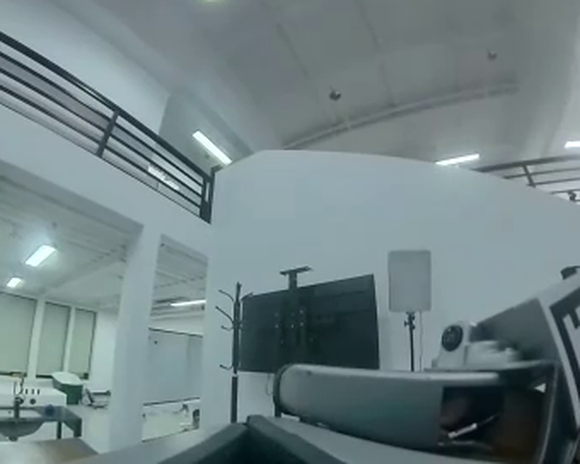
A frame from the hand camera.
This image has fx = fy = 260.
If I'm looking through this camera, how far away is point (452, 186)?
around 2.18 m
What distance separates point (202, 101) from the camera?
around 3.93 m
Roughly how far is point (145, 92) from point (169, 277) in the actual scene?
around 2.97 m
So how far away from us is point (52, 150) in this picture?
around 1.56 m
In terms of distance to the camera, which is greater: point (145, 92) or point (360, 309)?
point (145, 92)
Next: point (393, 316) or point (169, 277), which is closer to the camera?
point (393, 316)
